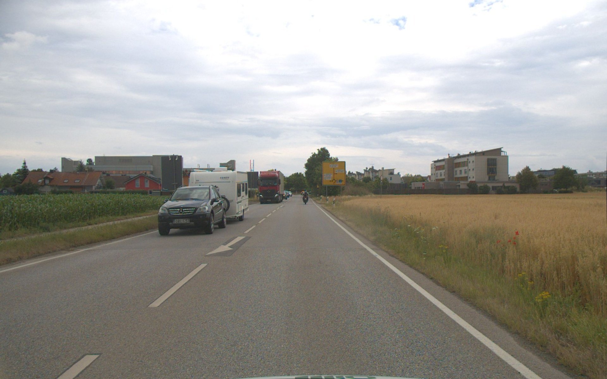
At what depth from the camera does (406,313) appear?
6.47m

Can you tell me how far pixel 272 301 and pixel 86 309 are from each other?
2394mm

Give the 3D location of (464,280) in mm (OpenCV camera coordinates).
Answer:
(2512, 1437, 8196)

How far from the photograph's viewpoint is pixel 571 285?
6.47 metres

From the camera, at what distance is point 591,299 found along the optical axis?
661cm

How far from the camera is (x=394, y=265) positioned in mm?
10575

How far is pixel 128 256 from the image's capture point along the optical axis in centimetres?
1182

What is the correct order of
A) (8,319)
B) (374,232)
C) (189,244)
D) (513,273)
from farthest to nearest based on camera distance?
1. (374,232)
2. (189,244)
3. (513,273)
4. (8,319)

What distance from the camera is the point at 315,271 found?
9.59 m

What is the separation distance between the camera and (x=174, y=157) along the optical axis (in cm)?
3036

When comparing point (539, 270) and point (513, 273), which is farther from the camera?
point (513, 273)

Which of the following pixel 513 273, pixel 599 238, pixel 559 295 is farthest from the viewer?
pixel 513 273

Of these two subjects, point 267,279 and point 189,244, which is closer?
point 267,279

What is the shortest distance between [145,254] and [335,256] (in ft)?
15.1

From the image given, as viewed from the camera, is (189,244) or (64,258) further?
(189,244)

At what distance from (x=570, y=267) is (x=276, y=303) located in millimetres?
4374

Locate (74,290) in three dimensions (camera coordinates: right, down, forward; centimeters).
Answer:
(-361, 154, 787)

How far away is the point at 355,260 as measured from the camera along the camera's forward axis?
1127 cm

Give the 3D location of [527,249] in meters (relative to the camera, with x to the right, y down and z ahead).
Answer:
(3.86, 1.06, 9.01)

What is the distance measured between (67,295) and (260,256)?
479 centimetres

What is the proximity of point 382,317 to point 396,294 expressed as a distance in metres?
1.49

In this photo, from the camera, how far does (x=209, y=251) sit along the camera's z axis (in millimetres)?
12719

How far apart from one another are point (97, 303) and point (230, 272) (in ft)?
9.58
